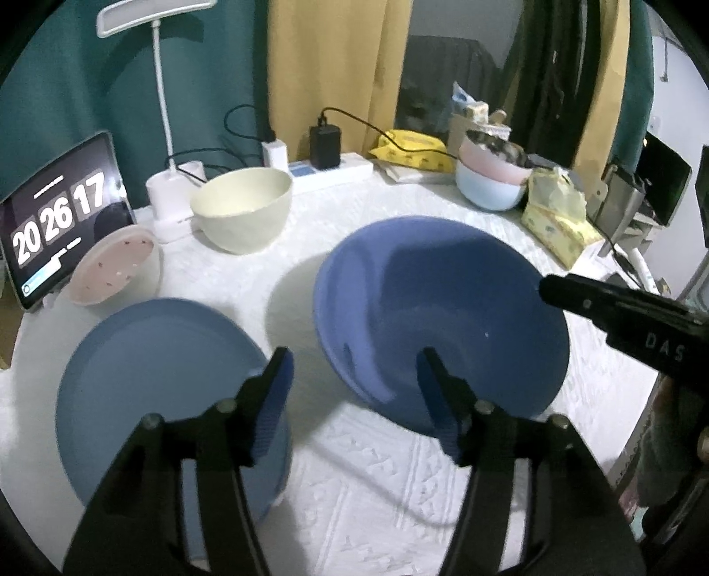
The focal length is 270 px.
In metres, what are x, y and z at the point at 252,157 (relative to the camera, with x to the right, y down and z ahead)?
(-0.179, -0.229, 0.426)

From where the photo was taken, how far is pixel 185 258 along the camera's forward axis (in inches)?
11.22

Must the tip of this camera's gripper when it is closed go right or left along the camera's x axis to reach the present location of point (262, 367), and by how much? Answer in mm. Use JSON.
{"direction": "left", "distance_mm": 61}

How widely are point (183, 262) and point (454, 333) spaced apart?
11.95 inches

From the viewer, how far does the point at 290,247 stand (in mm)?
308

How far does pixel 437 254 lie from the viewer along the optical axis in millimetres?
220

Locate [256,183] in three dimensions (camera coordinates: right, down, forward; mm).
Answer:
(-125, -133, 322)

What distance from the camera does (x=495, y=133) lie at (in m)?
0.411

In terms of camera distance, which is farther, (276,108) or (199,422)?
(276,108)

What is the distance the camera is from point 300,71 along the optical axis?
303mm

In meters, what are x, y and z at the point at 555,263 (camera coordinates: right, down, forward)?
(0.289, -0.032, 0.312)

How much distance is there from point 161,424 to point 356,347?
143mm

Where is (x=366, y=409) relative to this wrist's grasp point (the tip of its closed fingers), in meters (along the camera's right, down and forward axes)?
(0.010, 0.056, 0.056)

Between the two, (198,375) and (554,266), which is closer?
(198,375)

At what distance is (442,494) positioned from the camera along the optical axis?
0.461 ft

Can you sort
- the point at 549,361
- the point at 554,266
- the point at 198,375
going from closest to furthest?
the point at 549,361
the point at 198,375
the point at 554,266

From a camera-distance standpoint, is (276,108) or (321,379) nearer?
(321,379)

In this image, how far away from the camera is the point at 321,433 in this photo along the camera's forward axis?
6.76 inches

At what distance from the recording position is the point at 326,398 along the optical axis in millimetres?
191

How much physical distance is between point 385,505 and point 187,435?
14.2cm

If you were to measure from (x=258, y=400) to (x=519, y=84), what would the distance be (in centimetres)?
135.6

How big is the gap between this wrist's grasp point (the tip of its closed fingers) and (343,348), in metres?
0.031

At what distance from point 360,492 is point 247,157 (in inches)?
19.52

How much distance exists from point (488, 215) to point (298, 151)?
329 millimetres

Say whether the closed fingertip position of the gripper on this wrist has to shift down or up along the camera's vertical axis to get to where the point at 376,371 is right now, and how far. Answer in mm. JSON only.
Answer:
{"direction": "down", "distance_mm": 29}

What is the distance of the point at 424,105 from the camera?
0.682 metres

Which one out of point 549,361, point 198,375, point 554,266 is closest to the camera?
point 549,361
